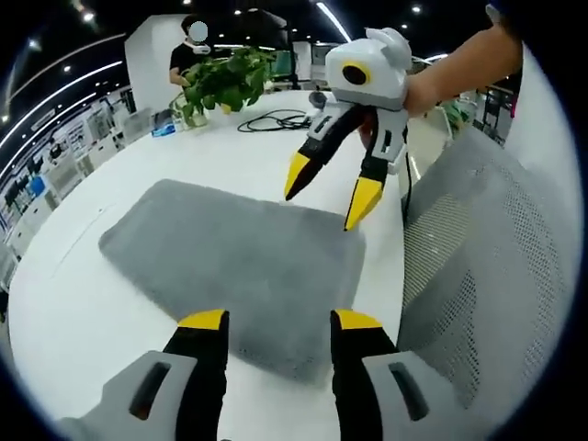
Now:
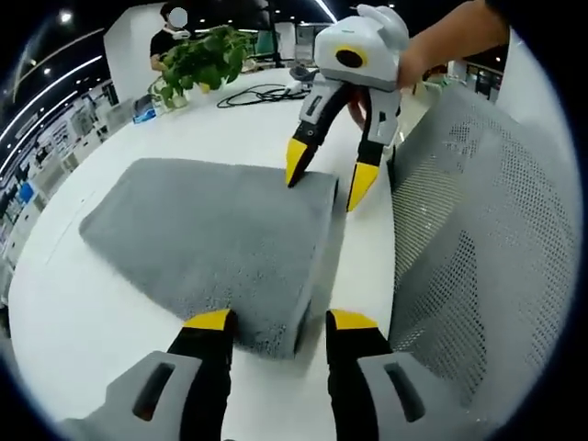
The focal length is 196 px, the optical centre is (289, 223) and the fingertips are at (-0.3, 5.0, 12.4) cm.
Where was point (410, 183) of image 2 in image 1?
[422, 221]
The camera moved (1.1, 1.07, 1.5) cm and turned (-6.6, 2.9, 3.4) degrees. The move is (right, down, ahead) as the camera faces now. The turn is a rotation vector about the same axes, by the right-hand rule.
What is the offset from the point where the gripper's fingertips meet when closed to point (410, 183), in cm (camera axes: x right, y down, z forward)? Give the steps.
In image 1: (422, 221)
Lens distortion: too large to triangulate
Depth by eye ≈ 19.1 cm
Right of the camera ≈ 14.0 cm
Down from the camera ≈ -4.7 cm
Offset = (right, down, depth) - fingertips = (14.0, -4.7, 19.1) - (-0.3, 5.0, 12.4) = (14.3, -9.7, 6.7) cm
Between the fingers? no
